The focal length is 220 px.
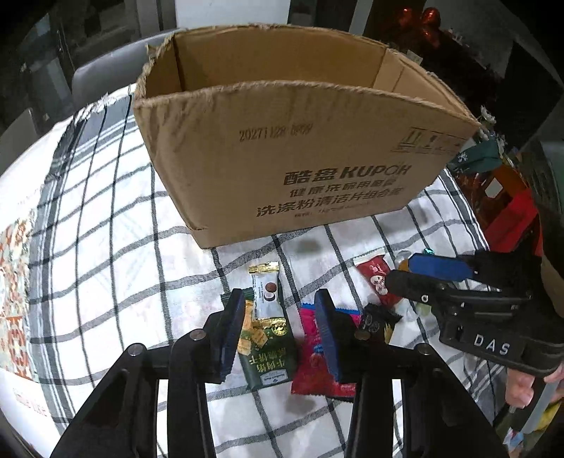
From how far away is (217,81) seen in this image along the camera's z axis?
16.7 centimetres

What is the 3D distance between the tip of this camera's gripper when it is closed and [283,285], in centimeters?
5.8

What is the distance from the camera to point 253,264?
19.2 cm

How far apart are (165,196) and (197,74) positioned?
0.439 ft

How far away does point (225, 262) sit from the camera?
0.622ft

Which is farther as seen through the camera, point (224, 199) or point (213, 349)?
point (224, 199)

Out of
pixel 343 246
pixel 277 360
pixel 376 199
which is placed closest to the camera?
pixel 277 360

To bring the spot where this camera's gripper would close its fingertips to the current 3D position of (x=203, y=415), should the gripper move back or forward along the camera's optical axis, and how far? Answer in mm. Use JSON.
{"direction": "back", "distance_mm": 84}

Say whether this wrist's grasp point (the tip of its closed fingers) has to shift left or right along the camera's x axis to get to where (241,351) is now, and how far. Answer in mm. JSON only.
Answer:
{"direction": "left", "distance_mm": 29}

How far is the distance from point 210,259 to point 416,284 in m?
0.167

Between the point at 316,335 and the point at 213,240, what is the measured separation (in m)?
0.114

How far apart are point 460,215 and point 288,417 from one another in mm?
354

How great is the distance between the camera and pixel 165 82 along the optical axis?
0.321 feet

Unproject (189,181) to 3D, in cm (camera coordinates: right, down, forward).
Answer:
(-4.5, -2.9, 10.0)

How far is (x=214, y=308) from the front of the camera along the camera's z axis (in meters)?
0.173

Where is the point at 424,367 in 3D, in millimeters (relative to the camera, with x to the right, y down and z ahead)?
(54, 47, 57)

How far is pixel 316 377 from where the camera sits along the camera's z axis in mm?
134

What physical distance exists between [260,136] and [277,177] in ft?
0.112

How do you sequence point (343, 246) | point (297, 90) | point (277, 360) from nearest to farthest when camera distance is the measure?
1. point (297, 90)
2. point (277, 360)
3. point (343, 246)

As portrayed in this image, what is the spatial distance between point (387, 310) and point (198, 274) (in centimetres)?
17.6

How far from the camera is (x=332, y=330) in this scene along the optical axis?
0.275ft

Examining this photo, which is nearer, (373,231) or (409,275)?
(409,275)

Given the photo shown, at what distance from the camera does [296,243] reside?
0.205 m

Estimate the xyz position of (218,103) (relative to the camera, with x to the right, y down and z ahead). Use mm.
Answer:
(-22, -49, 65)

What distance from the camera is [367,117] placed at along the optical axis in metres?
0.086

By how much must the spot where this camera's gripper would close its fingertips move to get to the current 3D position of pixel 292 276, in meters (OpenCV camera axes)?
(0.012, -0.002, 0.062)

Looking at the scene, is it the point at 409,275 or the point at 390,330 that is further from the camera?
the point at 390,330
